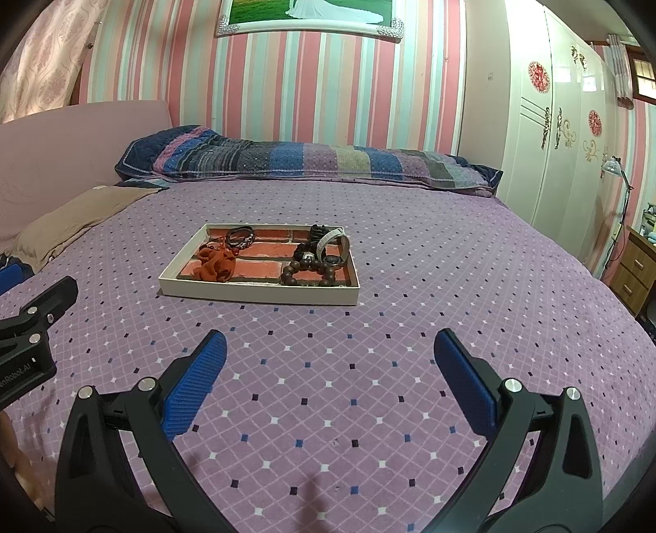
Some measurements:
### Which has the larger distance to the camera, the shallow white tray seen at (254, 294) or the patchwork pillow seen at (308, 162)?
the patchwork pillow

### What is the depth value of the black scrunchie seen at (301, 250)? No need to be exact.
about 51cm

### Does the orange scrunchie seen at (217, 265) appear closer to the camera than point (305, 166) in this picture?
yes

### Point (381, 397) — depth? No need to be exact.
about 25cm

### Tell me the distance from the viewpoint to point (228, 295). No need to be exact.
about 37cm

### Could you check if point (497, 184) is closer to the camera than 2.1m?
yes

